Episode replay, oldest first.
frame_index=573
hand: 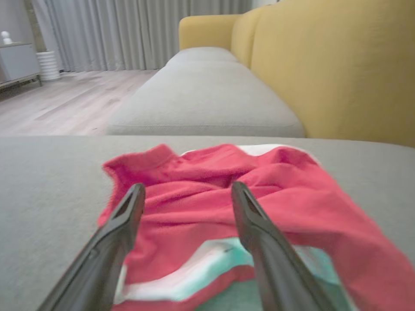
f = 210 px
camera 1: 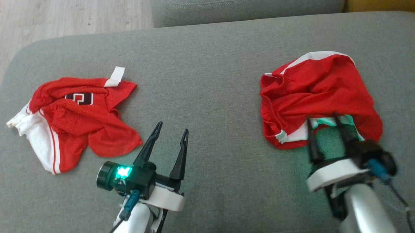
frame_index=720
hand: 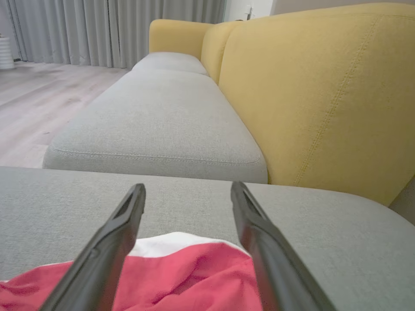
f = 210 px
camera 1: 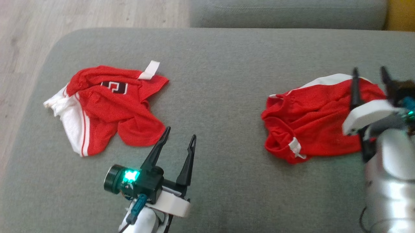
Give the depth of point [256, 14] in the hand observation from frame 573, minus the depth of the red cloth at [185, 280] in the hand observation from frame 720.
1242 mm
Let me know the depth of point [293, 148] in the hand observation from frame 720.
~510 mm
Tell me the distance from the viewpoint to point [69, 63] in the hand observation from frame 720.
~3051 mm
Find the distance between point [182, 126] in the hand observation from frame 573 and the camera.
~555 mm
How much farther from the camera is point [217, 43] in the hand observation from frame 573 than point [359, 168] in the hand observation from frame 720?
2017 mm
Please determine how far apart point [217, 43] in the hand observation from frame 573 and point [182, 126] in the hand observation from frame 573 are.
~2274 mm
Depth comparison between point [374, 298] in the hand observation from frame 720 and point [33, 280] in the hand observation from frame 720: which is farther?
point [374, 298] in the hand observation from frame 720
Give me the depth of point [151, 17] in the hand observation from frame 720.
~2969 mm
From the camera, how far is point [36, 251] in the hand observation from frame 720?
~185 mm
